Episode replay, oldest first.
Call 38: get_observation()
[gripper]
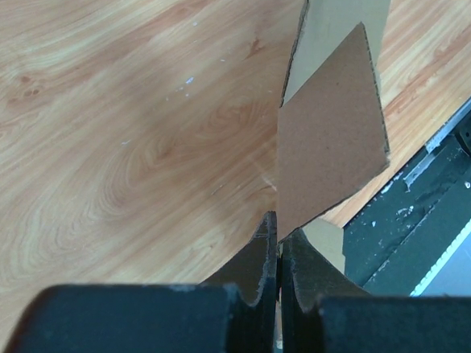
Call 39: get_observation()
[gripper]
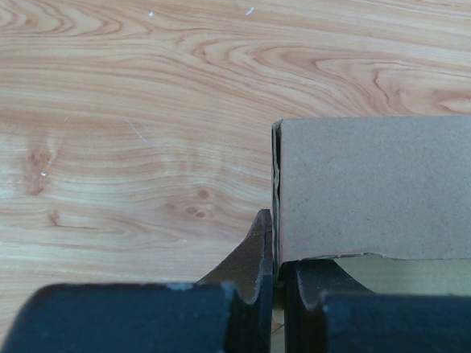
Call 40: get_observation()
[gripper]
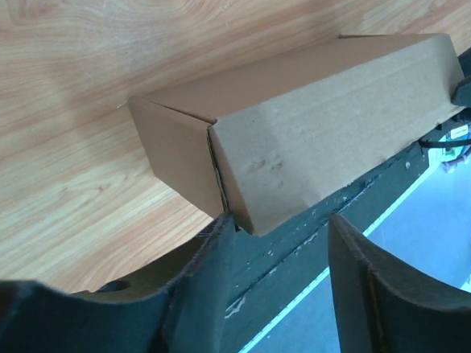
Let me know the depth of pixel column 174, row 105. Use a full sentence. The distance from the camera to pixel column 174, row 105 is 0.168 m.
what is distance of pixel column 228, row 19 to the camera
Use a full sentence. In this image, the depth of pixel column 228, row 19 is roughly 0.222 m.
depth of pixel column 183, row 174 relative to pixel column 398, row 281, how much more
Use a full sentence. From the camera, pixel column 183, row 174 is more distant than pixel column 398, row 281 by 0.103 m.
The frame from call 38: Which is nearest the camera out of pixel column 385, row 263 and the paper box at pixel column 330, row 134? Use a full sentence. Of the two, pixel column 385, row 263 and the paper box at pixel column 330, row 134, the one nearest the camera is the paper box at pixel column 330, row 134.
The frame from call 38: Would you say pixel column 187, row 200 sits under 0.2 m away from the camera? No
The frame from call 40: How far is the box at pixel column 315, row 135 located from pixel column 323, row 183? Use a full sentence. The direct distance between the box at pixel column 315, row 135 and pixel column 323, row 183 works out to 0.022 m.
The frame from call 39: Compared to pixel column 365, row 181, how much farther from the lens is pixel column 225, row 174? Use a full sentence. Along the viewing axis, pixel column 225, row 174 lies beyond pixel column 365, row 181 by 0.105 m.
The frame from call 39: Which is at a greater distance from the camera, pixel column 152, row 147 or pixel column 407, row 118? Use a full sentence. Of the pair pixel column 152, row 147 and pixel column 407, row 118, the one farther out is pixel column 152, row 147.
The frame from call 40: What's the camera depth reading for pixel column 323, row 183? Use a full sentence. Measured from the camera, pixel column 323, row 183 is 0.154 m away.
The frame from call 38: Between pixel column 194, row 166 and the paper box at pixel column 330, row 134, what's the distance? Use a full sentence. The distance separating pixel column 194, row 166 and the paper box at pixel column 330, row 134 is roughly 0.247 m.
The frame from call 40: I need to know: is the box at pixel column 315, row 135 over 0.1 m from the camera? Yes
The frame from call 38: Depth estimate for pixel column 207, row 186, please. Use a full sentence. Seen from the camera, pixel column 207, row 186 lies at a depth of 0.326 m.
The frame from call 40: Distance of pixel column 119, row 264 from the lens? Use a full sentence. The range from the camera to pixel column 119, row 264 is 0.231 m.
